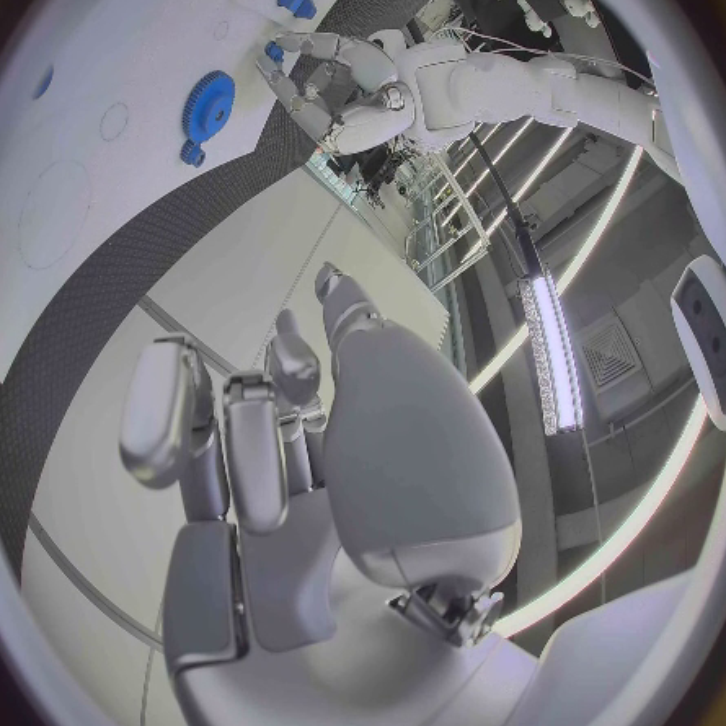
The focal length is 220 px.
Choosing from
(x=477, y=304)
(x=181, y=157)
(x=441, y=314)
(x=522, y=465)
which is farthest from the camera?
(x=477, y=304)

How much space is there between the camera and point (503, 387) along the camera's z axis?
6.911ft

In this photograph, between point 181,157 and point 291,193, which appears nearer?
point 181,157

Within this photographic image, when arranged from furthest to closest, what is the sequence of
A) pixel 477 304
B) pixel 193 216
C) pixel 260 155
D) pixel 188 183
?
1. pixel 477 304
2. pixel 260 155
3. pixel 193 216
4. pixel 188 183

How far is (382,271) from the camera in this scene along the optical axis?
1.132m

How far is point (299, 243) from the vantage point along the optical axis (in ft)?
3.044

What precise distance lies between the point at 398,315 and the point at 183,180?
3.660 feet

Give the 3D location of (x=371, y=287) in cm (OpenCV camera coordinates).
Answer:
(4.3, -30.7, 109.7)

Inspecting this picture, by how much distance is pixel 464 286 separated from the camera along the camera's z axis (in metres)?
2.810

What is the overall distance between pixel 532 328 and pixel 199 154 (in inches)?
29.95

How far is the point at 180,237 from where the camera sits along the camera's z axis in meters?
0.218

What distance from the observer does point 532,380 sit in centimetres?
185.3

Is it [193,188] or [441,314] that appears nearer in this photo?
[193,188]

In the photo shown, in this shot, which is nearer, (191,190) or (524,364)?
(191,190)

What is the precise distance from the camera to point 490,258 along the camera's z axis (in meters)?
2.545

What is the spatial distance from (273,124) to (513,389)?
2523 mm

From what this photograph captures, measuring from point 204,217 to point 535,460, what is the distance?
249.8 centimetres

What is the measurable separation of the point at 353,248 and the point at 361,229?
10.5 centimetres

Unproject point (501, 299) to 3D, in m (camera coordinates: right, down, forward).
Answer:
(1.693, -0.606, 2.329)

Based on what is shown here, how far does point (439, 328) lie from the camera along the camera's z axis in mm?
1382

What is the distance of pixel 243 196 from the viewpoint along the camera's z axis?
1.128ft

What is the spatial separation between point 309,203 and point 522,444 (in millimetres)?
2377

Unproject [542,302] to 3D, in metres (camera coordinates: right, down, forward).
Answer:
(0.531, -0.137, 0.514)
